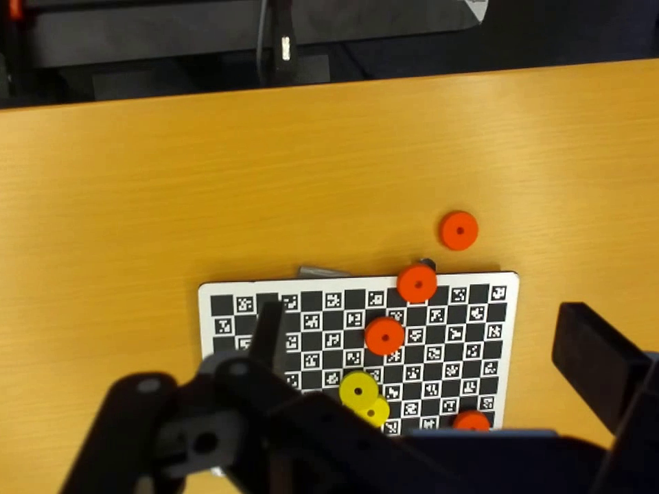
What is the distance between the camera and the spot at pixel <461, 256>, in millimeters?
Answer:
Depth: 488 millimeters.
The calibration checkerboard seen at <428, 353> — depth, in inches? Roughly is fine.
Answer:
Close to 19 inches.
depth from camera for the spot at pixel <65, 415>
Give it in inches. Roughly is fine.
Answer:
Estimated at 18 inches.
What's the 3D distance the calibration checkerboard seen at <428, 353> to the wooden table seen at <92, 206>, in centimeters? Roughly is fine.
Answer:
About 33 centimeters, straight-line.
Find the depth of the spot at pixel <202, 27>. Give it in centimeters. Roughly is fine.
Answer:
Its depth is about 45 centimeters.
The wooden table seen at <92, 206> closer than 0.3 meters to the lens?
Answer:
no
